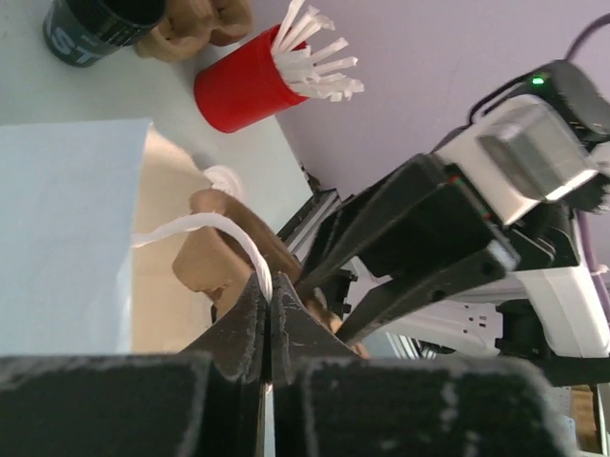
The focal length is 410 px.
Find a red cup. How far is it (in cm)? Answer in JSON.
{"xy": [242, 90], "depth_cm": 56.4}
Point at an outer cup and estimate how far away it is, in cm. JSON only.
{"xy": [91, 28], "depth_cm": 39.4}
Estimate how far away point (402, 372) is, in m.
0.033
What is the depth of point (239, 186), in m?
0.609
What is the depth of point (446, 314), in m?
0.520
